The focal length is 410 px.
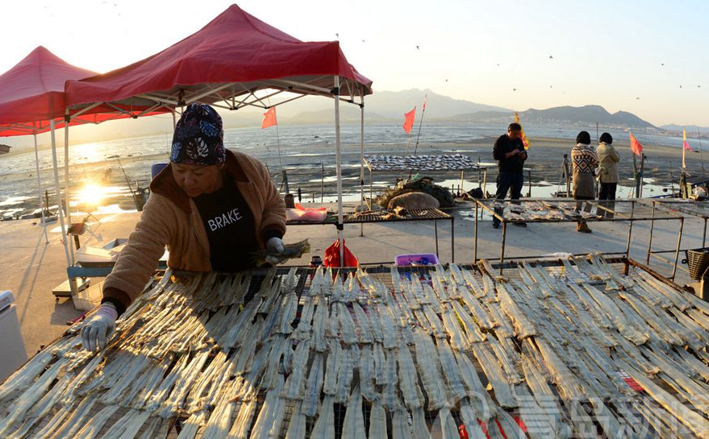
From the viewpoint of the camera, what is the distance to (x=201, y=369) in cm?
183

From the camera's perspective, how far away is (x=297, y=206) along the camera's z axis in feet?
27.3

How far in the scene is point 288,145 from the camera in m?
45.5

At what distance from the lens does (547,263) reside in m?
2.83

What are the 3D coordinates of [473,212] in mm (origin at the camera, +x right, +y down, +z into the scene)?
(2731, -165, 9443)

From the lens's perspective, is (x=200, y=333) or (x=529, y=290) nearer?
(x=200, y=333)

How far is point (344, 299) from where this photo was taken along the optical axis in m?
2.41

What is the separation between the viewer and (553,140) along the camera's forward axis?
5164 cm

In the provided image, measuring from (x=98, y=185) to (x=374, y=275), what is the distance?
24.9 m

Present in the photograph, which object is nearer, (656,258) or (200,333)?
(200,333)

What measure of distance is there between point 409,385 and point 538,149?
42.1m

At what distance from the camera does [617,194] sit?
17427 mm

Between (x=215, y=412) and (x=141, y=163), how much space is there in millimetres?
35150

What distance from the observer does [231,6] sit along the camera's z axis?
5527mm

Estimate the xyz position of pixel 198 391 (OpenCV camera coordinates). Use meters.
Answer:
(-0.62, 0.69, 1.67)

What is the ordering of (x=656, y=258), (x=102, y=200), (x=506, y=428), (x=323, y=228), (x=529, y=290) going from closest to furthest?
(x=506, y=428) < (x=529, y=290) < (x=656, y=258) < (x=323, y=228) < (x=102, y=200)

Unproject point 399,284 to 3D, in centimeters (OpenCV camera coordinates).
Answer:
(29, 41, 260)

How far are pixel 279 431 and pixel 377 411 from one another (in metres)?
0.36

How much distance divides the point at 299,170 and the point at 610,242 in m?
20.9

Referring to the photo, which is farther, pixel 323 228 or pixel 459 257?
pixel 323 228

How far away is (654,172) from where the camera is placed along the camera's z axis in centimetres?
2554

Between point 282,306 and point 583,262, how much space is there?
82.0 inches

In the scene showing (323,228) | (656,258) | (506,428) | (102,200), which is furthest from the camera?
(102,200)
